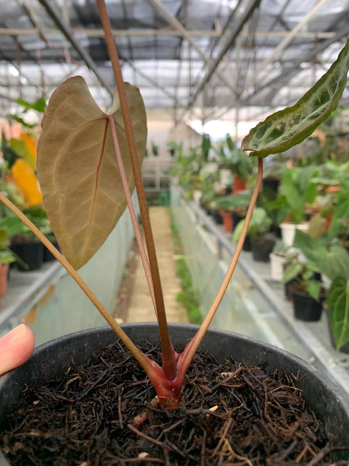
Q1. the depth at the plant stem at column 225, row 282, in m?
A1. 0.22 metres

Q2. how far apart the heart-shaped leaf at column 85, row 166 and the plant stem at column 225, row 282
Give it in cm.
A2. 9 centimetres

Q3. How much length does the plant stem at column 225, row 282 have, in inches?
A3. 4 inches

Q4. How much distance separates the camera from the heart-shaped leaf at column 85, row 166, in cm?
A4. 24 centimetres

